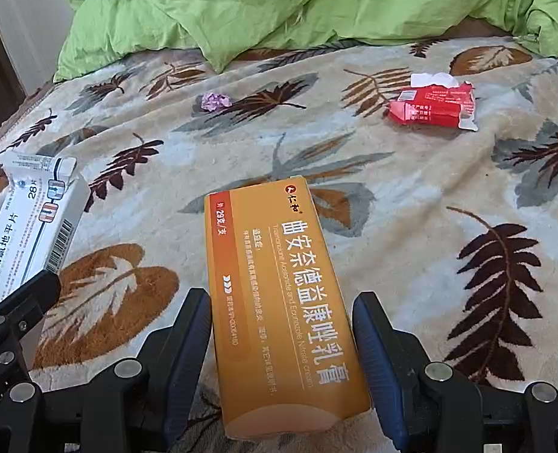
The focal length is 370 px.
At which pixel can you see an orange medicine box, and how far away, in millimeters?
[281,309], 120 millimeters

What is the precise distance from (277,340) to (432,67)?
0.445 m

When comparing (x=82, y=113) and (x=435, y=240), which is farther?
(x=82, y=113)

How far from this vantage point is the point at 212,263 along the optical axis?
135mm

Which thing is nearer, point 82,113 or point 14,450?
point 14,450

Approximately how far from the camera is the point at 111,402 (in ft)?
0.214

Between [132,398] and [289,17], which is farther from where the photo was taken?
[289,17]

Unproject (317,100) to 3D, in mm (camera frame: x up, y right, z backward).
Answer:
(145, 44, -408)

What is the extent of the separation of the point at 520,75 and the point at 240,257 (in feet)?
1.482

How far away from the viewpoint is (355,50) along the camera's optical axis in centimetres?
51.3

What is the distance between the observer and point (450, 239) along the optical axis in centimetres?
22.8

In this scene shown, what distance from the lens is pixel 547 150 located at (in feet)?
0.878

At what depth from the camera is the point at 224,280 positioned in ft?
0.425

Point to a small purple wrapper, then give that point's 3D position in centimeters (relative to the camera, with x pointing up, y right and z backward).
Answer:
(215, 99), at (15.3, -7.8, -42.8)

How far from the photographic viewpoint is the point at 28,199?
0.178 m

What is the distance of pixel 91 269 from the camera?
0.880ft

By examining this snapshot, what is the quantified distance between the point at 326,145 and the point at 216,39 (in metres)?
0.320

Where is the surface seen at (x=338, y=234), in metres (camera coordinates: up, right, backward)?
(-0.006, 0.041, -0.254)
